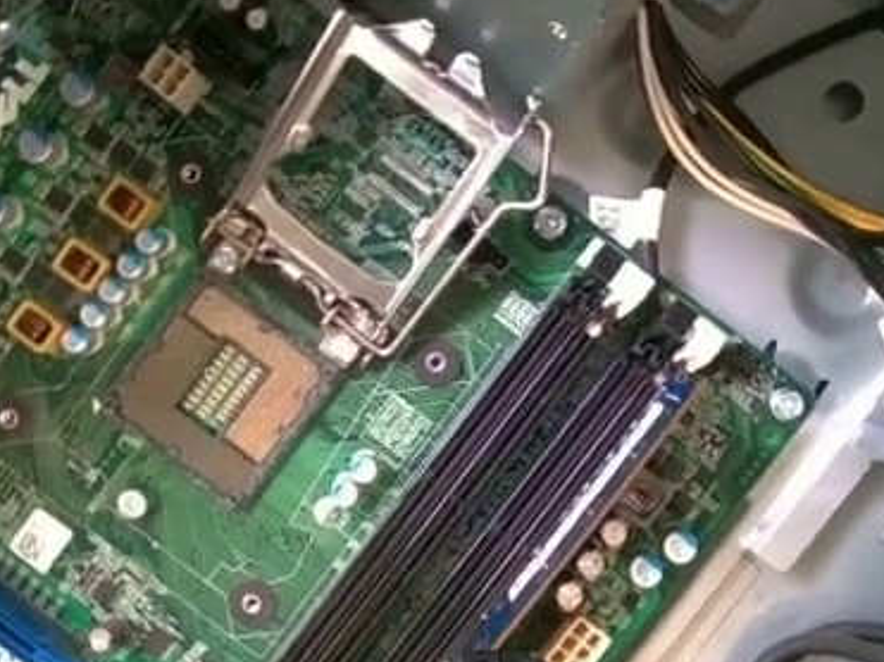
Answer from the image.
Which way must the square processor socket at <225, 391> move to reach the green motherboard at <1, 327>, left or right?
Answer:
left
Is the square processor socket narrower than 1.9 centimeters or not?
Answer:
no
